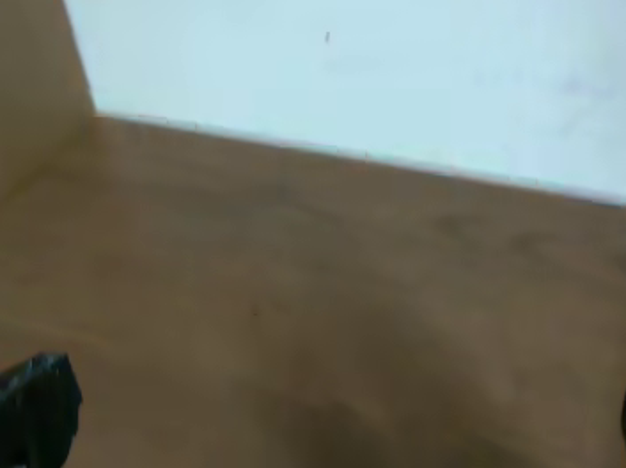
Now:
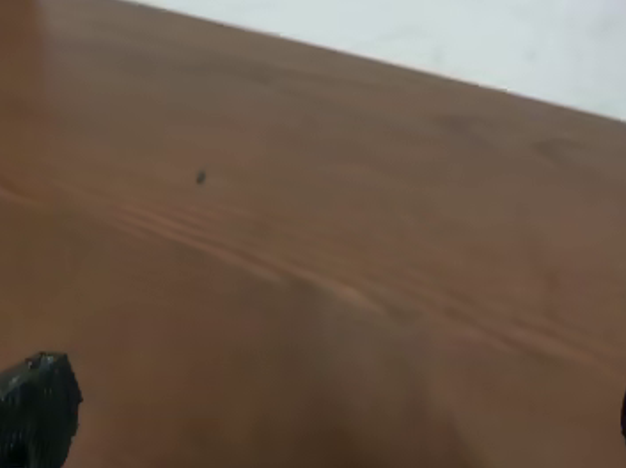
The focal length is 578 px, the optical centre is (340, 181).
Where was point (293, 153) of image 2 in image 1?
[321, 280]
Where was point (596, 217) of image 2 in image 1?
[558, 311]
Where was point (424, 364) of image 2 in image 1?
[423, 465]
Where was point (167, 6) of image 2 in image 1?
[205, 128]
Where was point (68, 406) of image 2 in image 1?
on the gripper
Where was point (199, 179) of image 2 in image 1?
[254, 319]
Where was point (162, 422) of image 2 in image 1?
out of view
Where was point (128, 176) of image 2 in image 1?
[203, 323]
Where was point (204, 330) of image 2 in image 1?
[273, 455]
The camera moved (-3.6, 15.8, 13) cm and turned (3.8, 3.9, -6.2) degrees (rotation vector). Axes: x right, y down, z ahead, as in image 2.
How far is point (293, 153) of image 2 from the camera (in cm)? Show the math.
Match in image 1: (321, 280)
Lens distortion: small
Without the rotation = (321, 280) rotated by (-3.8, -3.9, 6.2) degrees = (268, 316)
Parallax in y = 316 − 153 = 163 px
Pixels from centre = 316 − 181 = 135 px
Depth = (focal length × move down − pixels from centre × move ahead) ÷ parallax = (578 × 15.8 − 135 × 13) ÷ 163 = (9132.4 − 1755) ÷ 163 = 7377.4 ÷ 163 = 45.3 cm
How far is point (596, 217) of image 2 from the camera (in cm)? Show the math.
Match in image 1: (558, 311)
Lens distortion: small
Without the rotation = (558, 311) rotated by (-3.8, -3.9, 6.2) degrees = (501, 369)
Parallax in y = 369 − 217 = 152 px
Pixels from centre = 369 − 181 = 188 px
Depth = (focal length × move down − pixels from centre × move ahead) ÷ parallax = (578 × 15.8 − 188 × 13) ÷ 152 = (9132.4 − 2444) ÷ 152 = 6688.4 ÷ 152 = 44.0 cm
